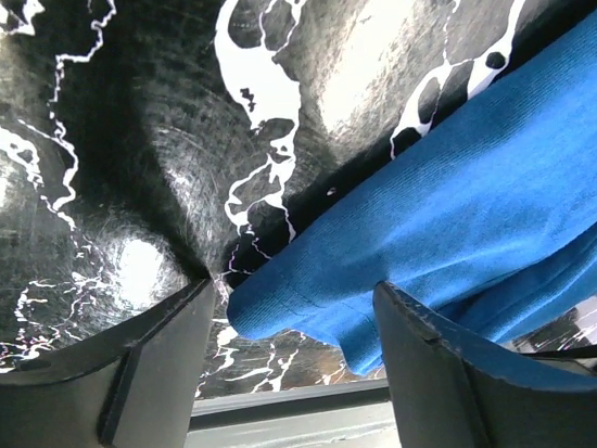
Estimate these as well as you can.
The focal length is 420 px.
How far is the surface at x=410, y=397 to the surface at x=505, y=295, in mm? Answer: 110 millimetres
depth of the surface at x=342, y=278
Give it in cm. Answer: 14.0 centimetres
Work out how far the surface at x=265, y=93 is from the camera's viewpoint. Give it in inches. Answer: 4.0 inches
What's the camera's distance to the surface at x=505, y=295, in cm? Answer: 19.0 centimetres
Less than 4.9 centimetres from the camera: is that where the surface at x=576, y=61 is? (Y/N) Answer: N
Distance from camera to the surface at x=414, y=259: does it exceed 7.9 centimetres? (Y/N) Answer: Y
